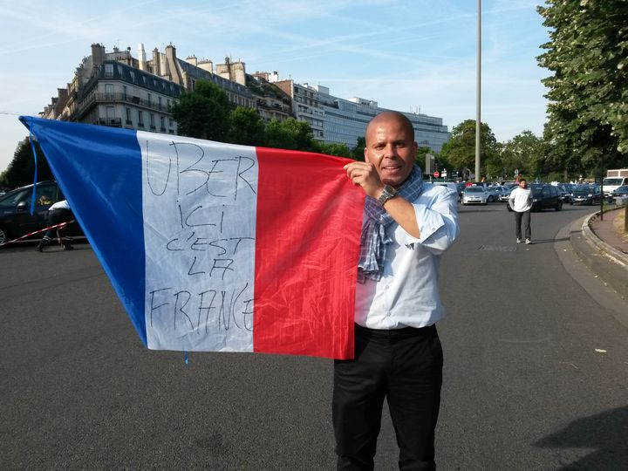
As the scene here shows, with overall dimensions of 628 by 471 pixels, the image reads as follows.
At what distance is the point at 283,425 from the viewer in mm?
3635

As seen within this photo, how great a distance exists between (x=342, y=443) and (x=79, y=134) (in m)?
1.72

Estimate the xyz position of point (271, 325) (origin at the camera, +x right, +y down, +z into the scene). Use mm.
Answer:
(-186, 398, 2457)

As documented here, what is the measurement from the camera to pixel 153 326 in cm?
245

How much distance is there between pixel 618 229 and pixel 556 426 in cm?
1605

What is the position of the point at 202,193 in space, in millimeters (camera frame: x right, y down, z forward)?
(-488, -186, 2447)

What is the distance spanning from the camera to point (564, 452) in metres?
3.29

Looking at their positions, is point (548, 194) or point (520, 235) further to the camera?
point (548, 194)

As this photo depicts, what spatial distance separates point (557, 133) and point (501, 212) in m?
13.3

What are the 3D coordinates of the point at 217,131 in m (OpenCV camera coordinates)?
(-9.45, -10.22, 54.69)

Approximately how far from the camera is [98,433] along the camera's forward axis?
11.5 ft

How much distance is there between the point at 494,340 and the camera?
5691 mm

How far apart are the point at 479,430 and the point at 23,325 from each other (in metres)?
5.22

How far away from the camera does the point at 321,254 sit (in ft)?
7.91

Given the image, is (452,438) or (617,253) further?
(617,253)

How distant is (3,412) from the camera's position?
3.88 metres

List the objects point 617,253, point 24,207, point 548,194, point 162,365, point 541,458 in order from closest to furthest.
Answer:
point 541,458 → point 162,365 → point 617,253 → point 24,207 → point 548,194

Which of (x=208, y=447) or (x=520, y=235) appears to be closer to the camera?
(x=208, y=447)

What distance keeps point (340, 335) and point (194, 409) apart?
2.04 metres

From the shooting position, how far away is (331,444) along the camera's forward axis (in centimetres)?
336

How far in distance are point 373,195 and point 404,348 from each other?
2.03ft

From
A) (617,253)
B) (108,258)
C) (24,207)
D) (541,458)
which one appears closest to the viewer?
(108,258)

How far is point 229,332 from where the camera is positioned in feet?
8.14
